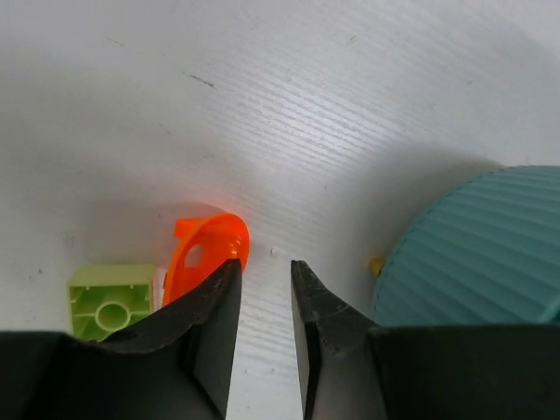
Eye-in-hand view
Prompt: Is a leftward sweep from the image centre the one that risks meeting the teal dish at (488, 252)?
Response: No.

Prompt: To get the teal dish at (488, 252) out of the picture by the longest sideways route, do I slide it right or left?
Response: Left.

